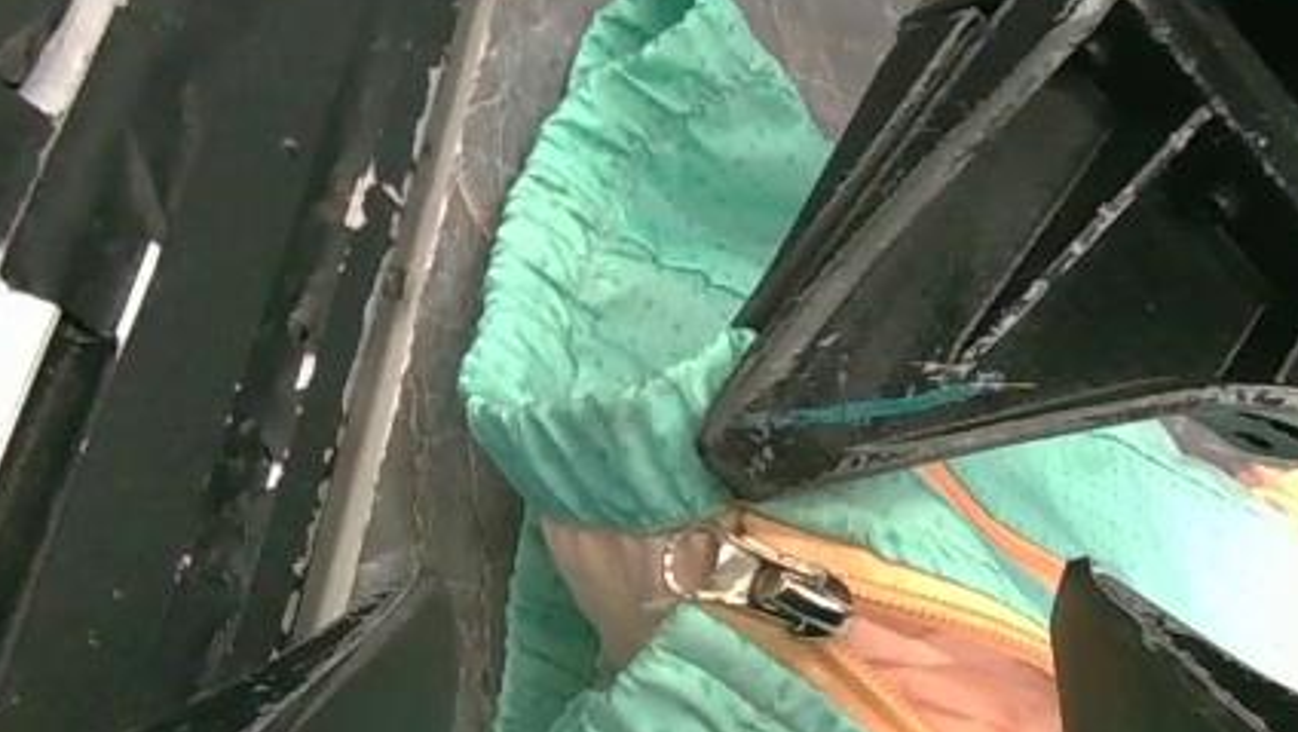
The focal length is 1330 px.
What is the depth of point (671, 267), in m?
0.29
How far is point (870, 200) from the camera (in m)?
0.18
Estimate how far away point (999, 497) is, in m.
0.35
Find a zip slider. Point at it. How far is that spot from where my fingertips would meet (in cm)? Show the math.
Where the fingertips would meet: pixel (753, 601), depth ≈ 15.0 cm
Zip slider: pixel (760, 583), depth ≈ 18.1 cm
Ahead = object depth - fingertip depth = 18.1 - 15.0 = 3.1 cm
Right of the fingertips ≈ 0.1 cm
Down from the fingertips ≈ 0.1 cm
Distance = sqrt(ahead^2 + right^2 + down^2) = sqrt(3.1^2 + 0.1^2 + 0.1^2) = 3.1 cm
